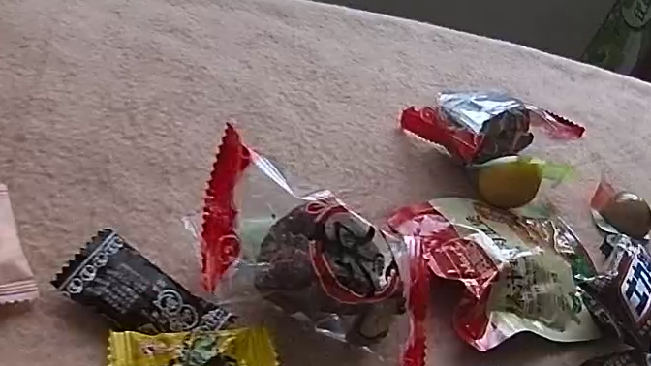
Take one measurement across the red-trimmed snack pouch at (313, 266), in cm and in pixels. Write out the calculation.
Physical size ~ 3.6 cm
Opposite edges: (284, 310), (352, 210)
Size in pixels = sqrt((352 - 284)**2 + (310 - 210)**2) = 121 px
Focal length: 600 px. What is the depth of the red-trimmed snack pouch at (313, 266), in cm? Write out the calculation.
Depth = focal length * physical size / size in pixels = 600 * 3.6 / 121 = 17.9 cm
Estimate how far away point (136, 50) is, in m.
0.250
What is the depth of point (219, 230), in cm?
16.2
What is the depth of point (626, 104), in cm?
40.4
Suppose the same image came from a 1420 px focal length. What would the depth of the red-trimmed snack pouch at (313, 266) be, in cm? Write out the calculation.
Depth = focal length * physical size / size in pixels = 1420 * 3.6 / 121 = 42.2 cm
